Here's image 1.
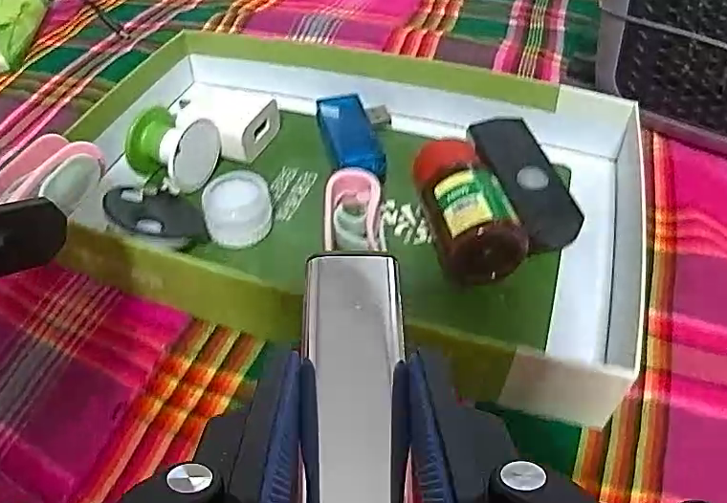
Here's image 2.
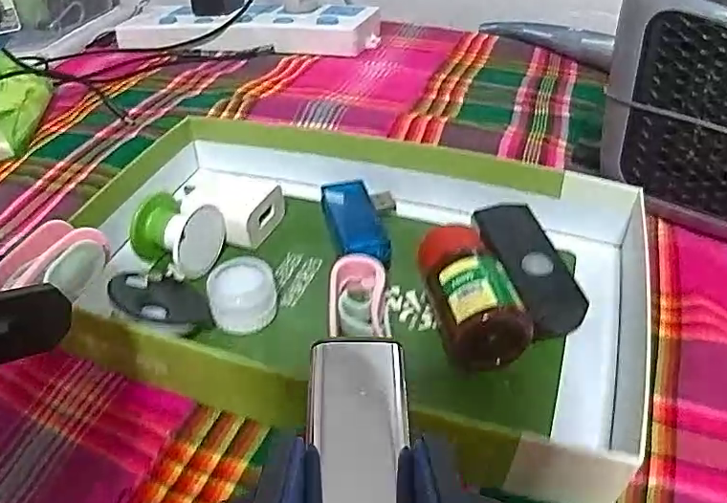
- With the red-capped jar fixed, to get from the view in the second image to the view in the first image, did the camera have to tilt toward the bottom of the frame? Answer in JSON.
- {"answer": "yes"}
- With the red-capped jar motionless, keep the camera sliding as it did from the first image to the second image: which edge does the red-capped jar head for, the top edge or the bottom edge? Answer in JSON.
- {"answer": "the bottom edge"}
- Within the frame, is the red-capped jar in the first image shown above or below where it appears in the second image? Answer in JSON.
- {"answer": "above"}
